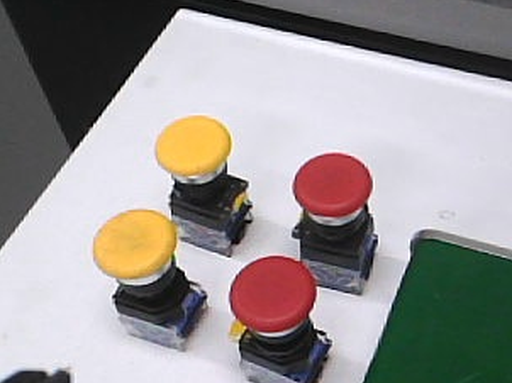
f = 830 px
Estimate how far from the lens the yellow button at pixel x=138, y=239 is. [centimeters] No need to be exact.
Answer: Roughly 38 centimeters
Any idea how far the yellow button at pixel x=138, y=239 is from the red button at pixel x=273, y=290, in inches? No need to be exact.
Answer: Roughly 3 inches
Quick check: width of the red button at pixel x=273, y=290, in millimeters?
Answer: Roughly 37 millimeters
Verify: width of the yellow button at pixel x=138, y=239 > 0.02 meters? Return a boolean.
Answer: True
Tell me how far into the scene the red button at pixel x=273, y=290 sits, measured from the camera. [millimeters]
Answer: Roughly 363 millimeters
